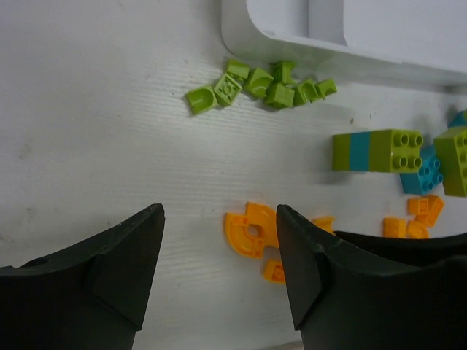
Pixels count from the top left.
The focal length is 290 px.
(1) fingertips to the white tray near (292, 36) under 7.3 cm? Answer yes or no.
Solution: No
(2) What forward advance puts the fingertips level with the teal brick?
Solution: 9.1 cm
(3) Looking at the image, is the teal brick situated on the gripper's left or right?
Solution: Right
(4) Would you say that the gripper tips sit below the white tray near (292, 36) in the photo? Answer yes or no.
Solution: Yes
